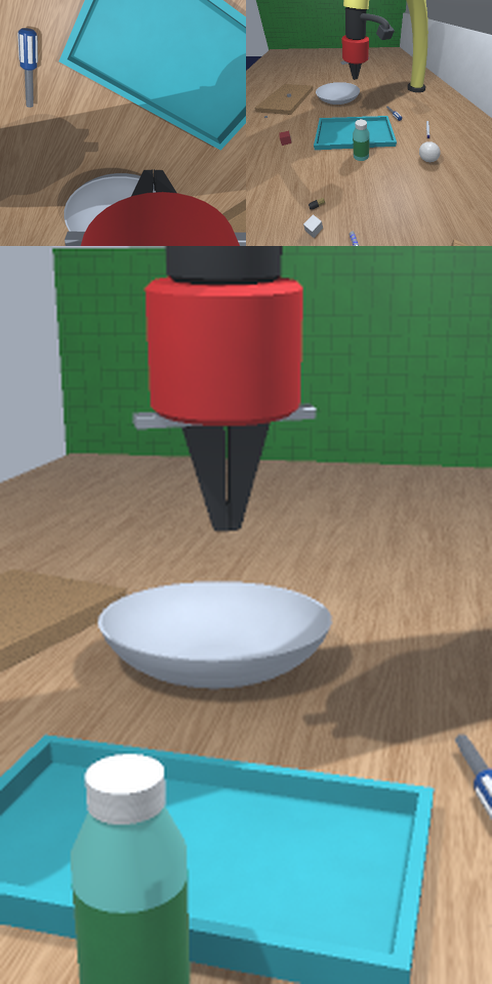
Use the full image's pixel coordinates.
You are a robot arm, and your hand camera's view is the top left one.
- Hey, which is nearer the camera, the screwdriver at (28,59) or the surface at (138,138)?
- the screwdriver at (28,59)
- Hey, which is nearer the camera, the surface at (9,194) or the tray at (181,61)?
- the tray at (181,61)
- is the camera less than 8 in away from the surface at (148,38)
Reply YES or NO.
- NO
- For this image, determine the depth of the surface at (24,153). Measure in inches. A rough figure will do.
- 16 in
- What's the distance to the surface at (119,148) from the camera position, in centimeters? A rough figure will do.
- 38 cm
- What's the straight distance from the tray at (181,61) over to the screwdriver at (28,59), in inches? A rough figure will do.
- 7 in
